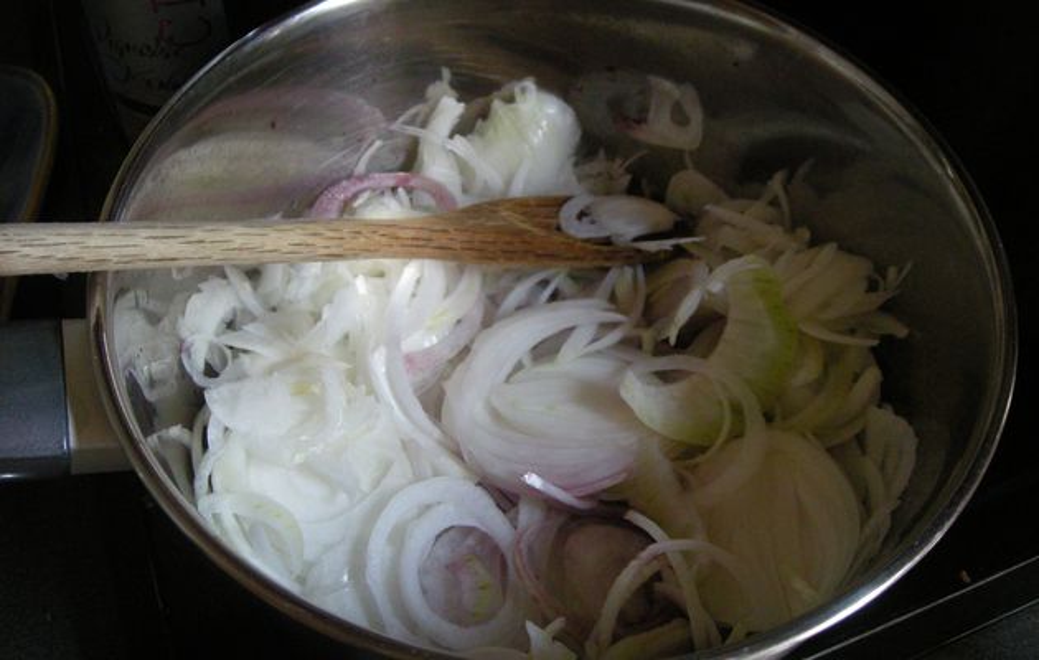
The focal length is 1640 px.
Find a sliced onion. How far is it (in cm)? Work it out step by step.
Location: (378, 182)
Endpoints: (314, 202), (449, 190)
Span in pixels = sqrt((449 - 314)^2 + (202 - 190)^2) = 136 px
Physical span ≈ 3.5 cm
Distance = focal length * physical span / span in pixels = 1640 * 3.5 / 136 = 42.2 cm
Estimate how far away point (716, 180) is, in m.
0.44
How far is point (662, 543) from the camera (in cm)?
36.8
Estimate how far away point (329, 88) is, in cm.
41.5
